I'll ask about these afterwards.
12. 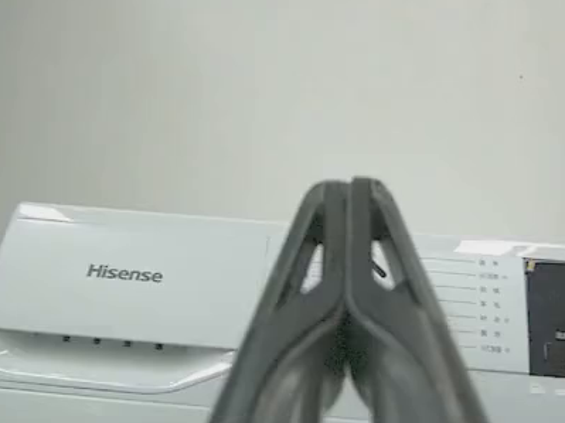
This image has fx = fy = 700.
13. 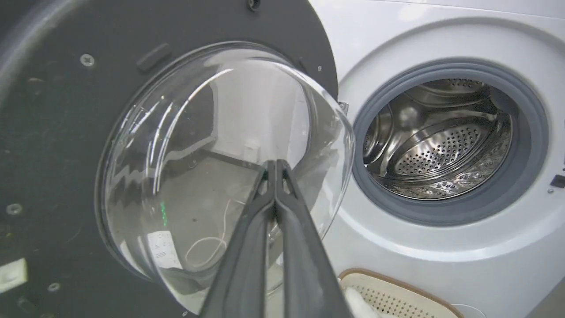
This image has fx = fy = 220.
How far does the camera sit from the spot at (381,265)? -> roughly 52.8 cm
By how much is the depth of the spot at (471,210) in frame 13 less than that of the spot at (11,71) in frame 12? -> 73.1 cm
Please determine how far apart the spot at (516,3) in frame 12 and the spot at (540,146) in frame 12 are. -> roughly 24.7 cm
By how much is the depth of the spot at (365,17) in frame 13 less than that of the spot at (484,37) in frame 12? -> 69.5 cm
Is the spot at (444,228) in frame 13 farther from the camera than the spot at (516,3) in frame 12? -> no
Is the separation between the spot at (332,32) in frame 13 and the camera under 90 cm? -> yes
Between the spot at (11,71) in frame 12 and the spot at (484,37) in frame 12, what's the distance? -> roughly 76.9 cm
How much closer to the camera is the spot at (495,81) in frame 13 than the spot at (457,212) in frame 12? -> 67.3 cm
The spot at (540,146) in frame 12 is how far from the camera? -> roughly 101.9 cm
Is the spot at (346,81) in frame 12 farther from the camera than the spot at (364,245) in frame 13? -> yes
